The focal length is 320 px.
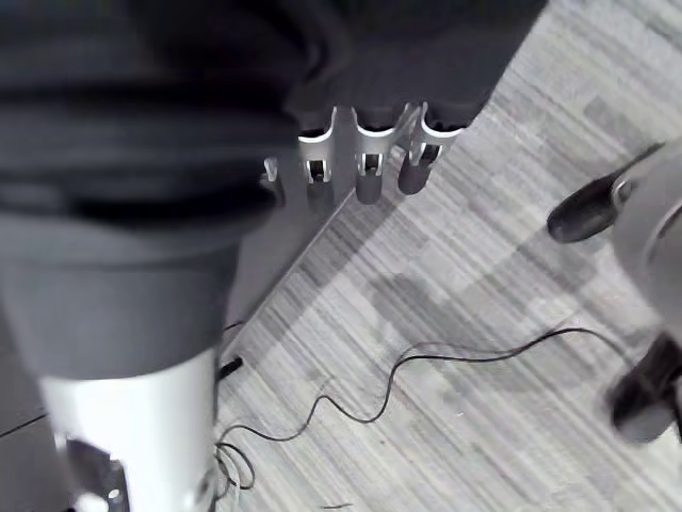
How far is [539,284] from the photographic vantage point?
0.587m

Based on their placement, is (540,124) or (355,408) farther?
(355,408)

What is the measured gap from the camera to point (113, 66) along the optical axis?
0.108 feet

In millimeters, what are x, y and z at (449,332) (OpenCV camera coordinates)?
(240, 133, 662)

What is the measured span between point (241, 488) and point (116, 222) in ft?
3.905

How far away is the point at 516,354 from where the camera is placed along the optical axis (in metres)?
0.617

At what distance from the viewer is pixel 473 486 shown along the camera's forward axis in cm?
67.6

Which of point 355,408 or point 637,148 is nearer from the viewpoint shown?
point 637,148

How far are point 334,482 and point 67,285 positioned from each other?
953 millimetres

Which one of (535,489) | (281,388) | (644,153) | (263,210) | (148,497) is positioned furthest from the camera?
(281,388)

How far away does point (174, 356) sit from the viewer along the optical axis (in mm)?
64

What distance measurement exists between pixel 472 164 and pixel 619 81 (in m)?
0.243

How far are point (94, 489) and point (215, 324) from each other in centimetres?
3.6

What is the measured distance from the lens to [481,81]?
7.1 cm

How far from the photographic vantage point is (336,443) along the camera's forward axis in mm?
807

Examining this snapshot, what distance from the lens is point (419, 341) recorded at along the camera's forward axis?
0.691m

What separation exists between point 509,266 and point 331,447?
60.5 centimetres

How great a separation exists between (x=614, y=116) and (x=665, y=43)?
12.6cm

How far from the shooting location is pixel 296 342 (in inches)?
32.57

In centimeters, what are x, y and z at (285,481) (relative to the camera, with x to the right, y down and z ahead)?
(-13.4, 59.8, 89.7)

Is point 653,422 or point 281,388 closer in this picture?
point 653,422

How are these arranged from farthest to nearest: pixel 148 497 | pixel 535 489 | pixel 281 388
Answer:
pixel 281 388, pixel 535 489, pixel 148 497

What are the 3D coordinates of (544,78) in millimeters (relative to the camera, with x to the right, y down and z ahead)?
(362, -324, 548)
